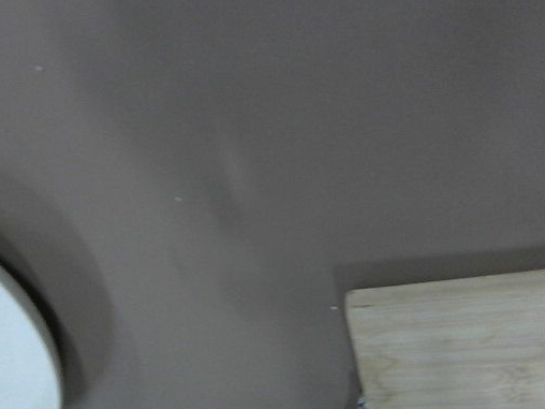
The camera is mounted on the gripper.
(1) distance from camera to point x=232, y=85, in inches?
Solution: 9.2 inches.
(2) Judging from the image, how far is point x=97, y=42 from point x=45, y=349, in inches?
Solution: 6.8 inches.
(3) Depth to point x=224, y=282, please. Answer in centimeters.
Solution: 27.2 centimeters.
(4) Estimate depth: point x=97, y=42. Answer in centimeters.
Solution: 24.0 centimeters.
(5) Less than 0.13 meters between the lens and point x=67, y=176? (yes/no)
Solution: No.
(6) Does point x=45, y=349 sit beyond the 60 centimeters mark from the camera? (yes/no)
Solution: No.
